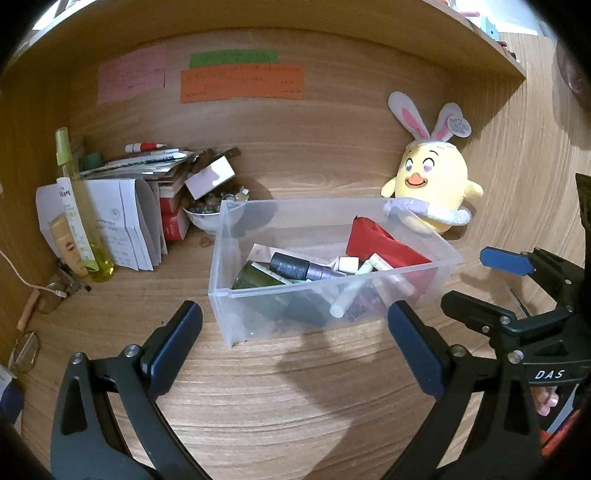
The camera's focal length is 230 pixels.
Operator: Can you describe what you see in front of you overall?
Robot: I see a wood-grain desk with a clear plastic bin of assorted small items in the middle and a yellow plush toy behind it. On the left are a tall yellowish bottle, some papers and a bowl of small things, and colored paper notes are stuck on the back panel. Dark robot gripper parts reach in from the bottom and right.
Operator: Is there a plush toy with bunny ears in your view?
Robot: Yes, there is a yellow plush toy with bunny ears.
Operator: Distance of the red packet located at <384, 244> from the lens? I need it in cm. Format: JSON
Robot: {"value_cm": 26.0}
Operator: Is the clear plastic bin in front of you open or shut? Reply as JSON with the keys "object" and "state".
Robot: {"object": "clear plastic bin", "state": "open"}
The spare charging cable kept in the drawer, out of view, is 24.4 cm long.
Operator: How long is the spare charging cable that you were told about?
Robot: 24.4 cm
